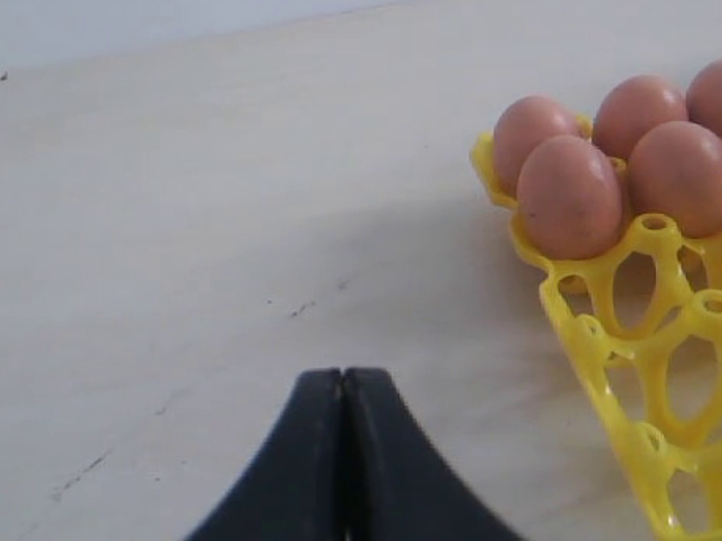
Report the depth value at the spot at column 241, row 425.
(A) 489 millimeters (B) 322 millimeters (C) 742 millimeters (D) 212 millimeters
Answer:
B
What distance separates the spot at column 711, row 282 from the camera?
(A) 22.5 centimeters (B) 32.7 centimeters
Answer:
B
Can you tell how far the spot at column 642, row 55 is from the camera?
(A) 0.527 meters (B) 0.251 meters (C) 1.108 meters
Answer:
A
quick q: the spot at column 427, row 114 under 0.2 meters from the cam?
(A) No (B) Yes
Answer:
A
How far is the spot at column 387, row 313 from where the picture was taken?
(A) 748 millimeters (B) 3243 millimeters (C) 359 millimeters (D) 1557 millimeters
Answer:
C
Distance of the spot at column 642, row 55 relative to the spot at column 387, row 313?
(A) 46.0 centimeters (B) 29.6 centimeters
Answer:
B
